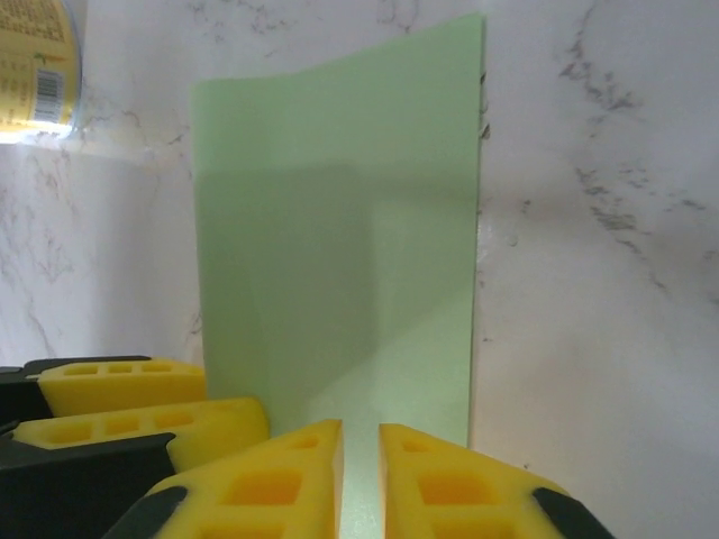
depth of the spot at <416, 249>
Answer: It's about 10.0 centimetres away.
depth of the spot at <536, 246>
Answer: Close to 8.2 centimetres.
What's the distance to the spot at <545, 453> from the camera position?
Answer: Its depth is about 8.5 centimetres.
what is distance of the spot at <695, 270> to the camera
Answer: Depth: 6.6 centimetres.
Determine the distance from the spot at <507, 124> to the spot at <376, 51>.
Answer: About 3.8 centimetres.
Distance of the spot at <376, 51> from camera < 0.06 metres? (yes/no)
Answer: No.
